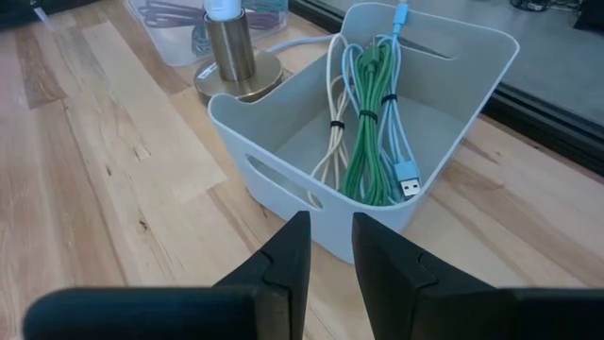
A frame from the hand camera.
The gap from the gripper tips to the white plastic bin at column 311, row 165 is around 15.3 centimeters.
